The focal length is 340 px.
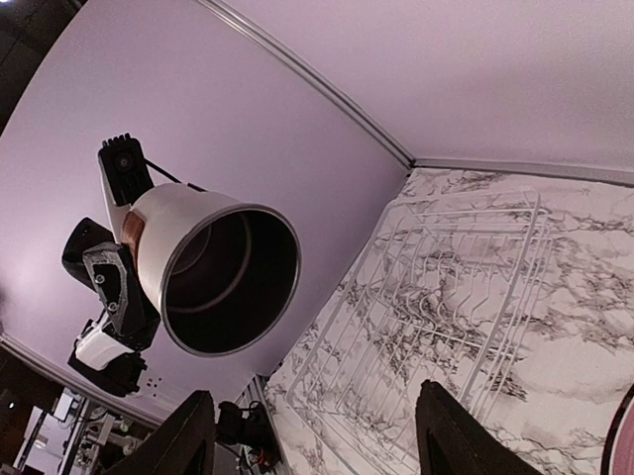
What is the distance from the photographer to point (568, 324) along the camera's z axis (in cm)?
32.6

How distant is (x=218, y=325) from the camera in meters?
0.178

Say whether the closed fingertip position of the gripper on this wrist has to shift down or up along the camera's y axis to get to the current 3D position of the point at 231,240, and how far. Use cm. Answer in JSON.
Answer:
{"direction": "up", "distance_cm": 4.8}

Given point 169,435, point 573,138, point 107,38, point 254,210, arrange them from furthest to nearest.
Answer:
point 107,38 > point 573,138 > point 254,210 > point 169,435

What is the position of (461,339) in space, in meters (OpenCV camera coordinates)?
(0.225, 0.155, 0.456)

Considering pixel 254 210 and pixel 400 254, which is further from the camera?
pixel 400 254

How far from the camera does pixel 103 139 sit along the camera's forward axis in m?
0.669

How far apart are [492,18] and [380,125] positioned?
0.523 metres

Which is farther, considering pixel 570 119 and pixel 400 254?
pixel 400 254

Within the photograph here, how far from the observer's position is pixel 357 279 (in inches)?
30.54

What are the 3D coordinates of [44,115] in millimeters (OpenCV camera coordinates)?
(-632, -286, 609)

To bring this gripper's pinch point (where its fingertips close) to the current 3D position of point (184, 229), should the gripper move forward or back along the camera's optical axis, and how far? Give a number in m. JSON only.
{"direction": "forward", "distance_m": 0.038}

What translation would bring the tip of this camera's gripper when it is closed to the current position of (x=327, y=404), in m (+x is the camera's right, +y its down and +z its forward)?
(0.033, 0.277, 0.513)

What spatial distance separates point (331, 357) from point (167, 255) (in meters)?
0.621

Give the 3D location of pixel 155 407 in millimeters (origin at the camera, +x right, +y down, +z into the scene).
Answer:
(-438, 489, 818)

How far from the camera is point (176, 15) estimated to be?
0.671 metres

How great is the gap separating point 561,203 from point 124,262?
21.50 inches

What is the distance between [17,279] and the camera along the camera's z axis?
2.095 ft

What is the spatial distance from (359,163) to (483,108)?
0.407 m

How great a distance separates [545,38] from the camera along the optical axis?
28.5 centimetres

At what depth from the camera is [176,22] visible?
675 mm

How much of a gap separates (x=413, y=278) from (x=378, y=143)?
1.352 feet

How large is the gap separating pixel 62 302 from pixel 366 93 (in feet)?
2.930

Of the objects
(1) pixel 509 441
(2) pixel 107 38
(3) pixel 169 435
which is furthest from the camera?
(2) pixel 107 38

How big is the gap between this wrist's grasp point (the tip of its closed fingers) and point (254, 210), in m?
0.089

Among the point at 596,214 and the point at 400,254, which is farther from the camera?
the point at 400,254

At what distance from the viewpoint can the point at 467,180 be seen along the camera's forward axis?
637 millimetres
